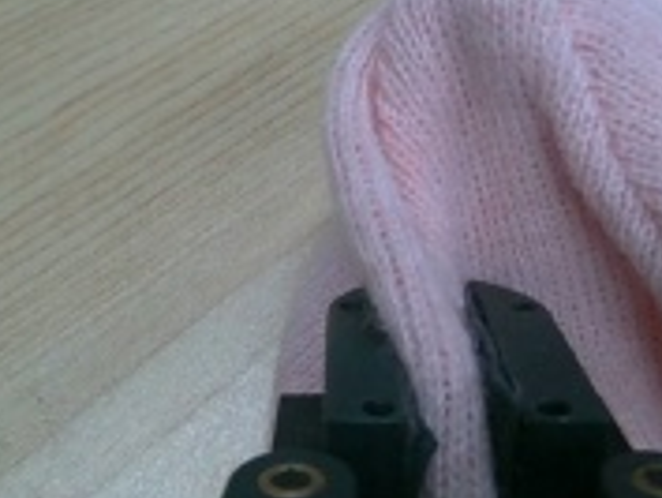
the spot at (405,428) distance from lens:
7.8 centimetres
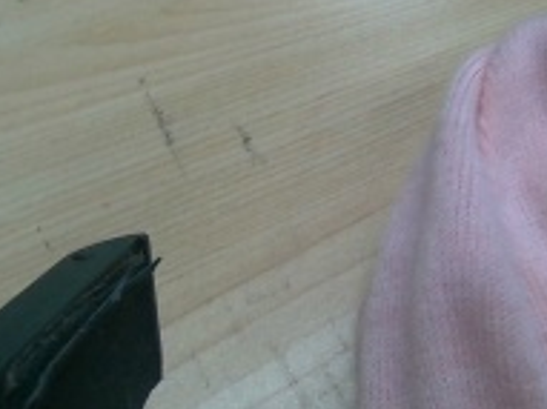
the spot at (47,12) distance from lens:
22.8 centimetres
